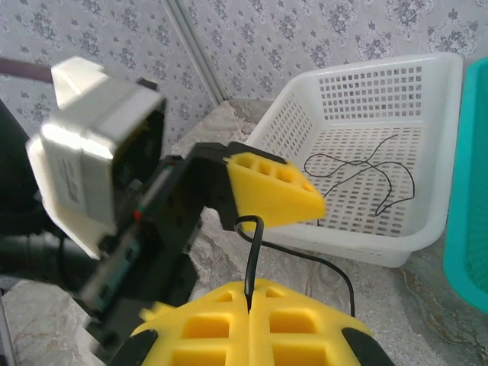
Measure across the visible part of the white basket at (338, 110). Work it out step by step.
Physical size: about 26.2 cm
Edge pixels: (247, 143), (453, 163)
Apparent size = sqrt((453 - 247)^2 + (163 - 143)^2) = 207 px
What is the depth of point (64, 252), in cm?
15.6
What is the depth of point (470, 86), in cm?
35.4
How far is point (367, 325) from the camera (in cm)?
31.1
